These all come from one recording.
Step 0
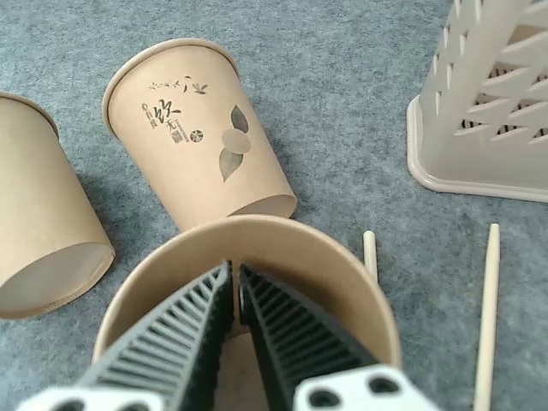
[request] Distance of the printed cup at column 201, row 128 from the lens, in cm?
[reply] Approximately 16 cm
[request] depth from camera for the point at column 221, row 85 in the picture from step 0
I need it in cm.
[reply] Approximately 18 cm
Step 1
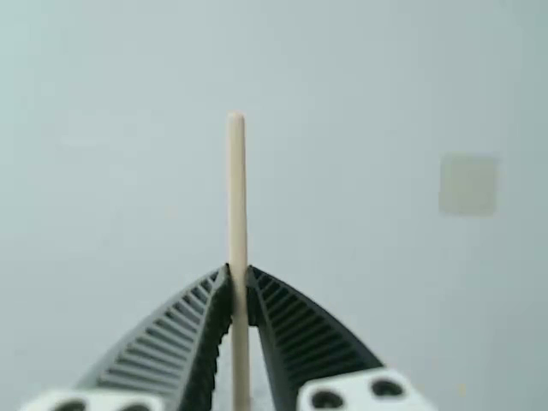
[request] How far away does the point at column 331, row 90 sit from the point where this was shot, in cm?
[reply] Approximately 36 cm
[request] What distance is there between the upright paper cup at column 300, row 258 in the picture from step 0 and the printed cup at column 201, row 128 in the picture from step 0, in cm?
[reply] Approximately 8 cm
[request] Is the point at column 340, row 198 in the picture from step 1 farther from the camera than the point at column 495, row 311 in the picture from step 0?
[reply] Yes
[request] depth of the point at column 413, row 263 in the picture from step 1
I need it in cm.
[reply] Approximately 37 cm
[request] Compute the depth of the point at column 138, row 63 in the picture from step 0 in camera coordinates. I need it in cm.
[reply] Approximately 18 cm
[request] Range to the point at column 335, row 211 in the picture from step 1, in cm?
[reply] Approximately 36 cm
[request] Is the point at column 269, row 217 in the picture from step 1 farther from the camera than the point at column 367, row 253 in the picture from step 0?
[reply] Yes
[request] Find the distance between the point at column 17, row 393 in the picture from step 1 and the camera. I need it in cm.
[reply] Approximately 35 cm
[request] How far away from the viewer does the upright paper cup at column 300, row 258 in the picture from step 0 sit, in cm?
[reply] Approximately 12 cm
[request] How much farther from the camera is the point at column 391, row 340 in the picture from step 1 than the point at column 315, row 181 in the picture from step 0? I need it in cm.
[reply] 15 cm
